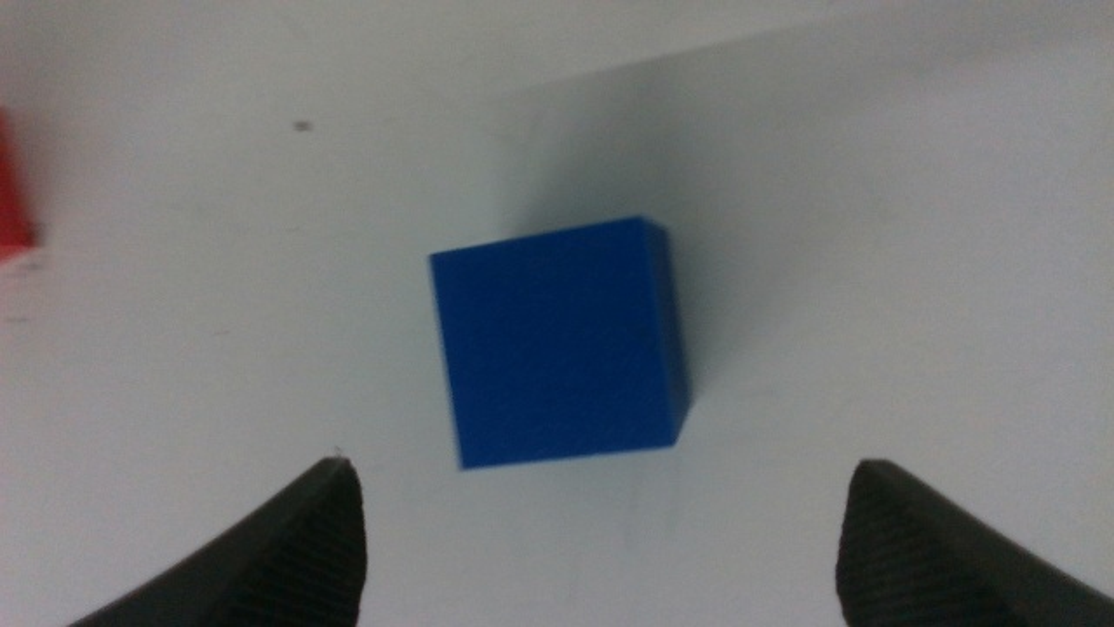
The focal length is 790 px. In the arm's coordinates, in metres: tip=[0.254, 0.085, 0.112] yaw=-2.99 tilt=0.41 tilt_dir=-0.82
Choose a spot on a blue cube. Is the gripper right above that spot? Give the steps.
Blue cube: pixel (554, 298)
Where the gripper would land: (650, 449)
Gap right in the image ~ -0.022 m
Gap up in the image ~ 0.034 m
Image right, in the arm's axes = (cos(yaw), sin(yaw)) = (cos(-2.99), sin(-2.99)) = (-0.989, -0.151)
Image up, in the arm's axes = (-sin(yaw), cos(yaw)) = (0.151, -0.989)
Move = gap right * image right + gap up * image up = -0.022 * (-0.989, -0.151) + 0.034 * (0.151, -0.989) = (0.027, -0.030) m
Goal = tip + move = (0.254, 0.085) + (0.027, -0.030) = (0.281, 0.055) m
Distance to move = sqrt(0.027**2 + (-0.030)**2) = 0.040 m
Lined up (within 0.02 m)? 0.040 >= 0.02, so no
